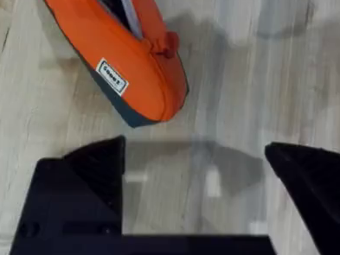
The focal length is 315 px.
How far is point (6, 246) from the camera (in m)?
0.33
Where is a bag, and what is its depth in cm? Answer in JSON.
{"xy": [120, 45], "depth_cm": 27.4}
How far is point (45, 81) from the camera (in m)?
0.35
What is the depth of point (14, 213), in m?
0.33
